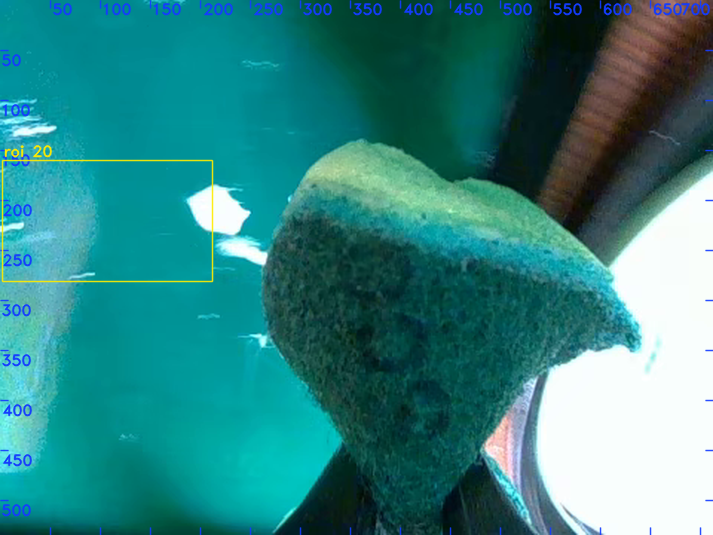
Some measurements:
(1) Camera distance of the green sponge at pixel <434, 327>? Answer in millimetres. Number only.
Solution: 64
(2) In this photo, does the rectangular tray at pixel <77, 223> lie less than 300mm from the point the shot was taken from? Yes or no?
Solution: yes
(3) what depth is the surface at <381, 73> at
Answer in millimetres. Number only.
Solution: 128
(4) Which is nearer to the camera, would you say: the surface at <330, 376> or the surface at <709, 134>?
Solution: surface at <330, 376>
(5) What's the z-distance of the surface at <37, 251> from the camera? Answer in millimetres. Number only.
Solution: 149
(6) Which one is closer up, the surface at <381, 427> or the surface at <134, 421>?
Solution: surface at <381, 427>
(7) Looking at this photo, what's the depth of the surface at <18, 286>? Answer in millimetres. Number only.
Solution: 153
